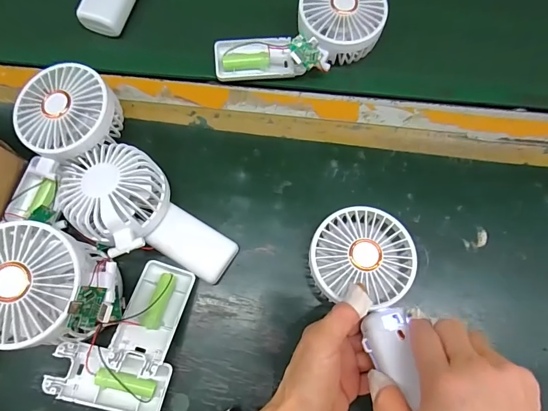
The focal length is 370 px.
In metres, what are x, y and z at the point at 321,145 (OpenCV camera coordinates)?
(0.048, -0.059, 0.378)

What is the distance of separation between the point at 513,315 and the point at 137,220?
0.351 m

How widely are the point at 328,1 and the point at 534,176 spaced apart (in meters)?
0.274

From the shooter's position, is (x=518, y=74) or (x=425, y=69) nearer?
(x=518, y=74)

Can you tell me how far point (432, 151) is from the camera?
378mm

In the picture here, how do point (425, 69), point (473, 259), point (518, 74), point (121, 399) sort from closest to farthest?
point (121, 399), point (473, 259), point (518, 74), point (425, 69)

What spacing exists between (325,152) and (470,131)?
0.149 m

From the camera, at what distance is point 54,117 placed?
0.335 metres

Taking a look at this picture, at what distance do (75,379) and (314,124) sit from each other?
1.045ft

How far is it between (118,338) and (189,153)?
0.600 feet

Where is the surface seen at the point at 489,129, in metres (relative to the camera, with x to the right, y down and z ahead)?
(0.221, -0.076, 0.384)

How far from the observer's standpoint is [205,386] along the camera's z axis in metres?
0.311

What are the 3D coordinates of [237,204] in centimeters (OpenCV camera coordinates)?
(-3.6, 0.0, 35.8)

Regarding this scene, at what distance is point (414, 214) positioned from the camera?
357mm

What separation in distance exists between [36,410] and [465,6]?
0.740 metres

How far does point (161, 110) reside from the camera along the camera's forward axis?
0.387m

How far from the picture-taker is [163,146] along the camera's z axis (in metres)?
0.376

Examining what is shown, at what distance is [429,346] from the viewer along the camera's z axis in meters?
0.242

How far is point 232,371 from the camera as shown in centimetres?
31.4

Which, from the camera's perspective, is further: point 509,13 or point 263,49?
point 509,13

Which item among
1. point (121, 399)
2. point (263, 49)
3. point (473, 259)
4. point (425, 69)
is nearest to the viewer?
point (121, 399)

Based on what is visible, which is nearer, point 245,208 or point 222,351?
point 222,351

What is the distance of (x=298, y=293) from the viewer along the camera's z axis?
338 mm
